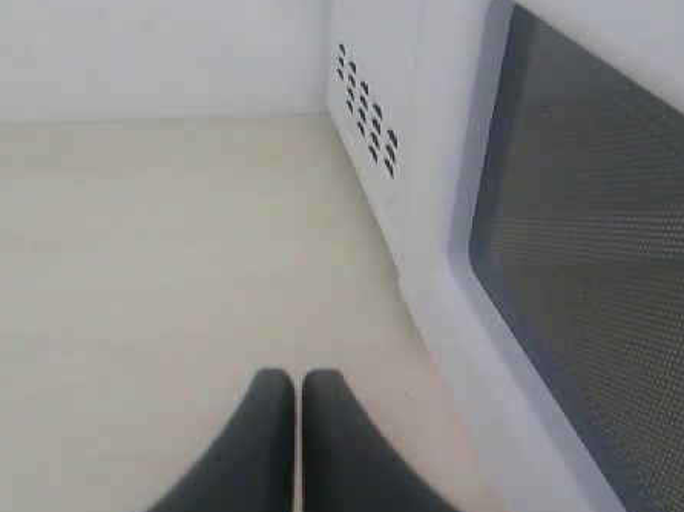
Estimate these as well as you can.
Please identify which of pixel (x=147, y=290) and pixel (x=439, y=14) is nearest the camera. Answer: Of pixel (x=147, y=290) and pixel (x=439, y=14), the shallower in depth is pixel (x=439, y=14).
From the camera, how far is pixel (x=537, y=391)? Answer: Pixel (x=537, y=391) lies at roughly 30.0 centimeters from the camera.
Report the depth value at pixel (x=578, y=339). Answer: From the lens, pixel (x=578, y=339) is about 27.2 centimeters away.
